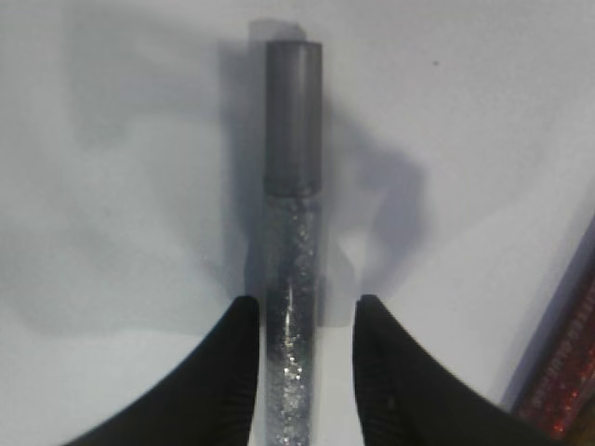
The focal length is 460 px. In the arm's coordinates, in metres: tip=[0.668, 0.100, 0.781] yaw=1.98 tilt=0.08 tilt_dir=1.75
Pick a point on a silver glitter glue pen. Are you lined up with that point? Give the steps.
Silver glitter glue pen: at (294, 62)
Where the gripper would land: (307, 342)
Error right in the image ≈ -0.003 m
Error up in the image ≈ 0.070 m
Image right, in the arm's axes = (cos(yaw), sin(yaw)) = (cos(1.98), sin(1.98)) = (-0.398, 0.917)
Image up, in the arm's axes = (-sin(yaw), cos(yaw)) = (-0.917, -0.398)
Move = error right × image right + error up × image up = -0.003 × (-0.398, 0.917) + 0.070 × (-0.917, -0.398) = (-0.063, -0.031) m
Target = tip + move = (0.668, 0.100) + (-0.063, -0.031) = (0.605, 0.069) m
Distance to move = √((-0.063)² + (-0.031)²) = 0.070 m
Lined up (within 0.02 m)? 0.070 ≥ 0.02, so no
